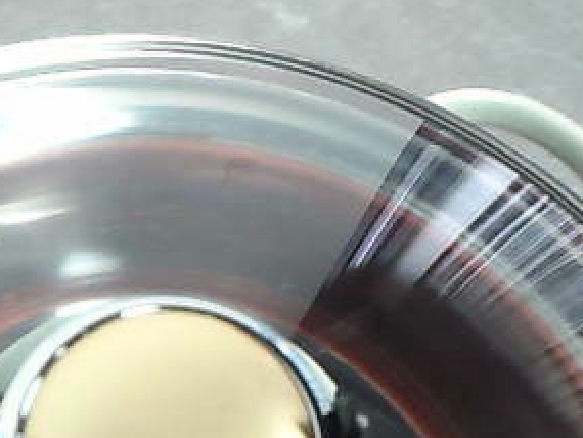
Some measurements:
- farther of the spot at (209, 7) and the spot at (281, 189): The spot at (209, 7)
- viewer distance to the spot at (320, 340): 20 cm
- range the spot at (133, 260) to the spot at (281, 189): 3 cm
